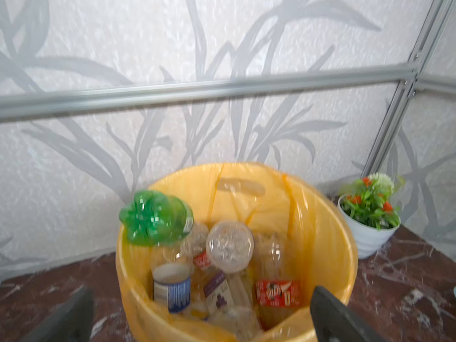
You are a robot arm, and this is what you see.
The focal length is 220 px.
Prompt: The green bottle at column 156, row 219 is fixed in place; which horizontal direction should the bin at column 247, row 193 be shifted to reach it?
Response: Left

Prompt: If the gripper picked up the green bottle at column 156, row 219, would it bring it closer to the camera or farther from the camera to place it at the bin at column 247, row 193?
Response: Farther

